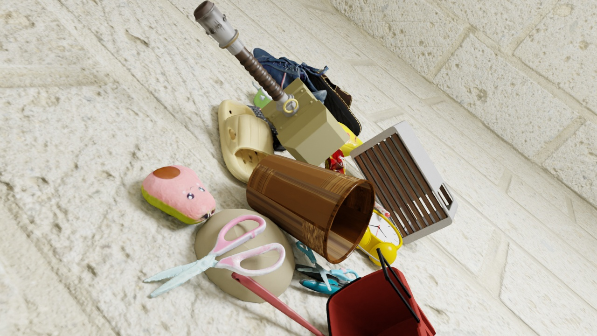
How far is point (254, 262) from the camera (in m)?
0.580
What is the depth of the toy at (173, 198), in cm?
60.7
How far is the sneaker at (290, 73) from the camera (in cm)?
117.5
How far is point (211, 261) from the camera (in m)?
0.511
